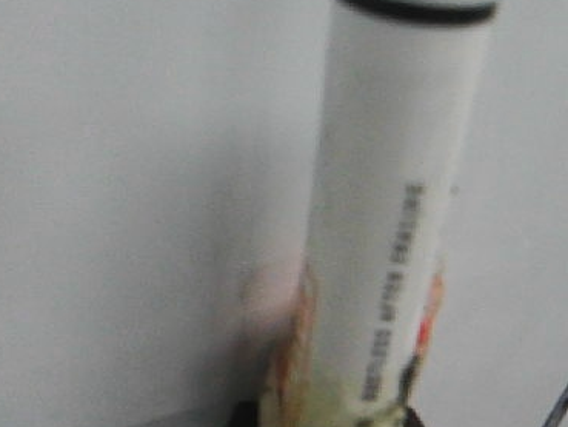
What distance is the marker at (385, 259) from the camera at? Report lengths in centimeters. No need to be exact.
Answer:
~9 cm
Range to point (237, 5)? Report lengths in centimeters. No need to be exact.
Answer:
~9 cm
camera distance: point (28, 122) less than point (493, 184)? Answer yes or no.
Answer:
Yes
